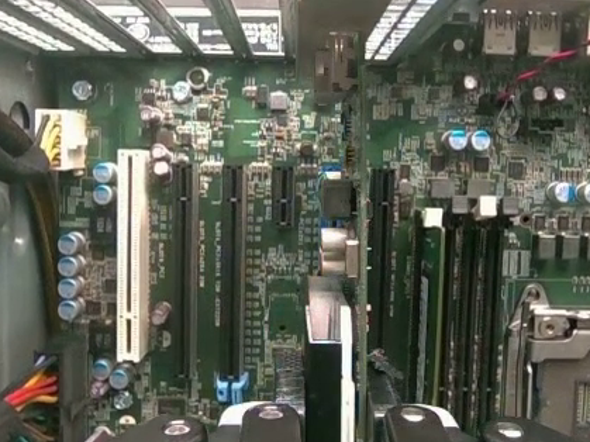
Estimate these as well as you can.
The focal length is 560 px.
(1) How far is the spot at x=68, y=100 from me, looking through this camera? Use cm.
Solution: 23.1 cm
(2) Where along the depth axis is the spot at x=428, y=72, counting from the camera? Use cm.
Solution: 22.8 cm
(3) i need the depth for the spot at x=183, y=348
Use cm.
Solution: 23.8 cm
